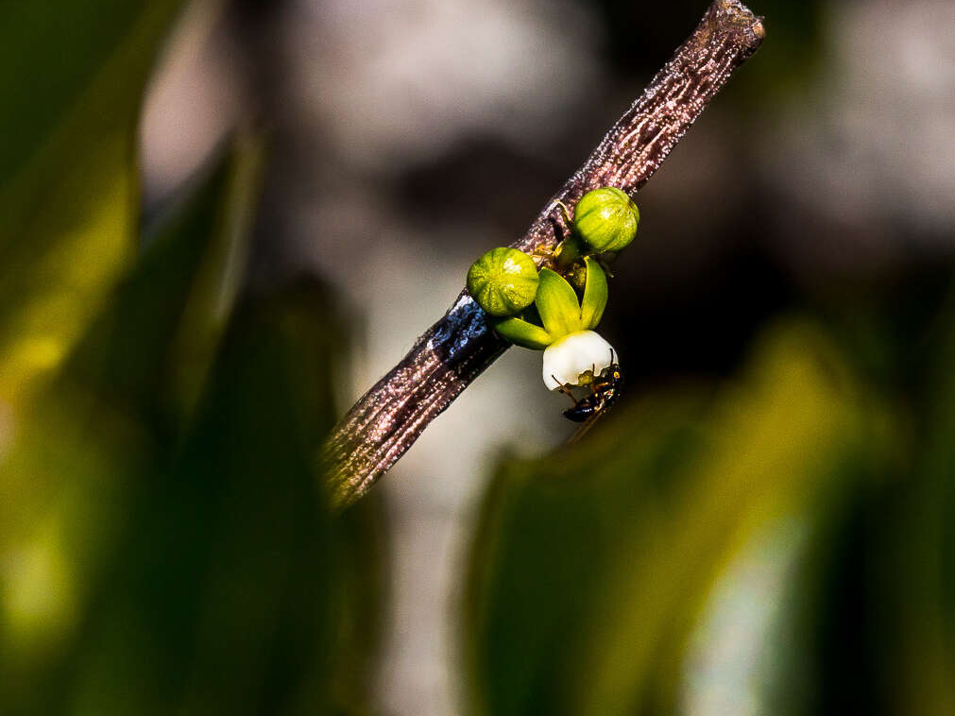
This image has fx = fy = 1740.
Input: the depth at the white flower bud?
1) 9 cm
2) 18 cm
Output: 1
Input: How far off is the brown branch from whoever took this picture?
1) 13 cm
2) 8 cm
Output: 2
Input: Say the depth of the green sepal near x=593, y=295.
1) 5 cm
2) 9 cm
3) 2 cm
4) 3 cm
Output: 2
Input: Calculate the distance from pixel x=868, y=567 to the brown branch near x=468, y=324.
1) 5 cm
2) 9 cm
3) 3 cm
4) 17 cm
Output: 3
